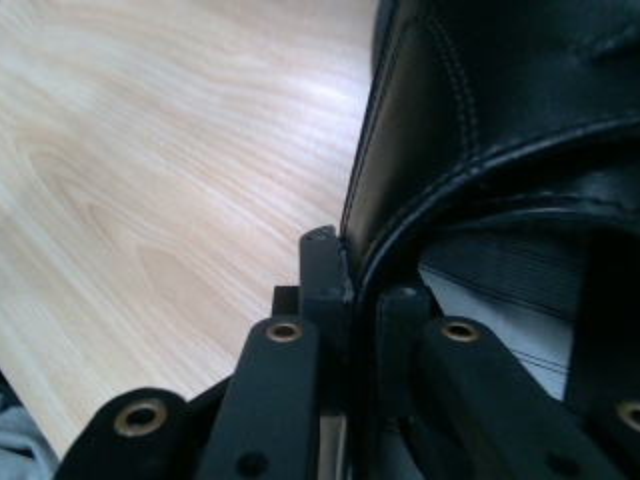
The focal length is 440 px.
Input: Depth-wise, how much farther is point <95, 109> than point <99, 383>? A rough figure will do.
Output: My estimate is 54 millimeters.
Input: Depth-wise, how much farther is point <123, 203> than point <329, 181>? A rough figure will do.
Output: My estimate is 56 millimeters.
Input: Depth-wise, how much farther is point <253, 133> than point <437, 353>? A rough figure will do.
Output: My estimate is 169 millimeters.
